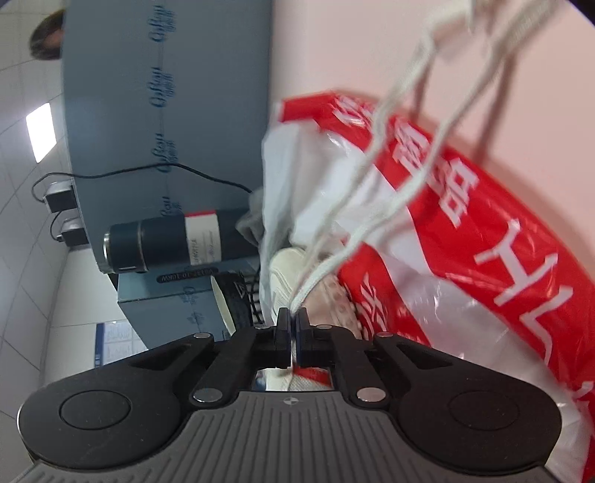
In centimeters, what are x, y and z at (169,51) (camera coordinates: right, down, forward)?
(-14.4, -23.9, 25.2)

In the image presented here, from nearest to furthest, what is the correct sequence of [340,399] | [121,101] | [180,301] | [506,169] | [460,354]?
[340,399], [506,169], [460,354], [121,101], [180,301]

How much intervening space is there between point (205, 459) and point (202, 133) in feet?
1.17

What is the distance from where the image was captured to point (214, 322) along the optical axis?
572mm

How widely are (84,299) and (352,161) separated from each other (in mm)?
3217

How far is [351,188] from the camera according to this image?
154 millimetres

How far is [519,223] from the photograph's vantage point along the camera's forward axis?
2.48 inches

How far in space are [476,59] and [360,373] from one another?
0.12 meters

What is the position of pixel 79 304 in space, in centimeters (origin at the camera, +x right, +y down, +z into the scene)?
(-224.6, 60.7, 232.7)

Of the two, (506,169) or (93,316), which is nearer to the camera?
(506,169)

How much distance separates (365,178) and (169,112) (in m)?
0.27

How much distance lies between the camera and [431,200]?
0.340 ft

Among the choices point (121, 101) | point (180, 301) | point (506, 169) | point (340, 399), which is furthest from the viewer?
point (180, 301)

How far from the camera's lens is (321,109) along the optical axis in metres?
0.18

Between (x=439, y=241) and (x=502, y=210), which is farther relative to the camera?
(x=439, y=241)

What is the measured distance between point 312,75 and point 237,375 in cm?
23.9

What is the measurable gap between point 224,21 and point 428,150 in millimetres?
318

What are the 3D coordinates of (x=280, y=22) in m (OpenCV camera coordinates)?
(-0.009, -0.268, 0.249)

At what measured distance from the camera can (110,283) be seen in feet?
8.52

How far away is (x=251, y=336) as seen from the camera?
92 mm

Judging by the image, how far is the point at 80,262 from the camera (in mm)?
2763

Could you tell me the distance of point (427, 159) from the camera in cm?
10.0

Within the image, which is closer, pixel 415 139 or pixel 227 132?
pixel 415 139
